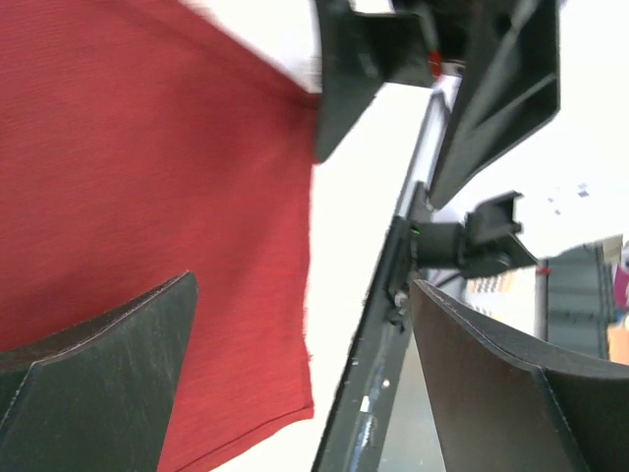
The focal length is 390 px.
### Project the fingertip-to-cloth at pixel (155, 145) vector onto the approach axis: how long is it? Report lengths in m.
around 0.074 m

### How much do the fingers need to go left or right to get in line with the cloth at pixel (155, 145)? Report lengths in m.
left: 0.072 m

